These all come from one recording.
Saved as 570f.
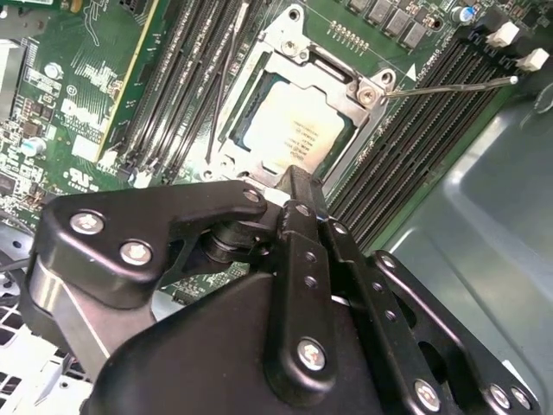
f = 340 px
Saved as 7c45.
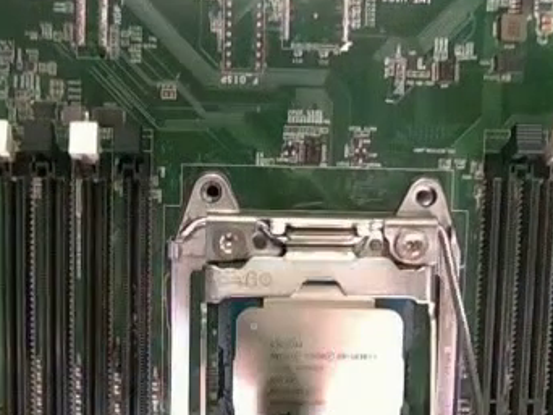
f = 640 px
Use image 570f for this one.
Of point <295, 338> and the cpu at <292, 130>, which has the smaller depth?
Point <295, 338> is closer to the camera.
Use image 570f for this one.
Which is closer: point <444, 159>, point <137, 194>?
That would be point <137, 194>.
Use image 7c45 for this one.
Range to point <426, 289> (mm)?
That's 167 mm.
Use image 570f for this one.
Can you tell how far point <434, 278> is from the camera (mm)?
175 mm or so.
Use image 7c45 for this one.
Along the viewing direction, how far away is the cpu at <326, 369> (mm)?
Roughly 165 mm from the viewpoint.
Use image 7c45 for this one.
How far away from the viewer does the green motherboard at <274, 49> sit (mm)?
The green motherboard at <274, 49> sits about 166 mm away.
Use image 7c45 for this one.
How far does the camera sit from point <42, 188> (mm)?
Roughly 160 mm.
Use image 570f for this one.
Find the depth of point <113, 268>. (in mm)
Close to 64 mm.
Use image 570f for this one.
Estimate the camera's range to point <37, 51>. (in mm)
Depth: 171 mm.
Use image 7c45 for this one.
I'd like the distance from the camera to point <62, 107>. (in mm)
163 mm, roughly.
